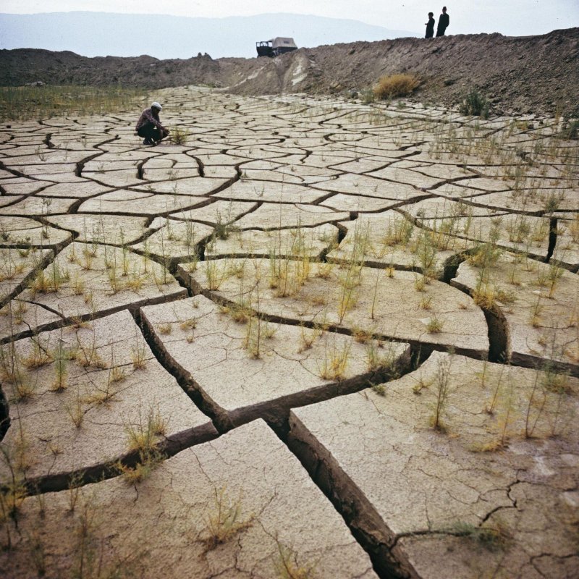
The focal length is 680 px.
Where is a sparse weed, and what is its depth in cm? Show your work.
Pixel: (225, 519)
Endpoints: (214, 548), (239, 494)
Size in pixels = √((239 - 214)² + (548 - 494)²) = 60 px
Physical size ≈ 22.3 cm
Depth = focal length · physical size / size in pixels = 680 · 22.3 / 60 = 252.7 cm
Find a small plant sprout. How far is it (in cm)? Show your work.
Pixel: (441, 390)
Endpoints: (437, 429), (449, 352)
Size in pixels = √((449 - 437)² + (429 - 352)²) = 78 px
Physical size ≈ 32.9 cm
Depth = focal length · physical size / size in pixels = 680 · 32.9 / 78 = 286.8 cm
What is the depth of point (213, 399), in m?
2.92
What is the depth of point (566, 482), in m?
2.65
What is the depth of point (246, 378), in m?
3.01
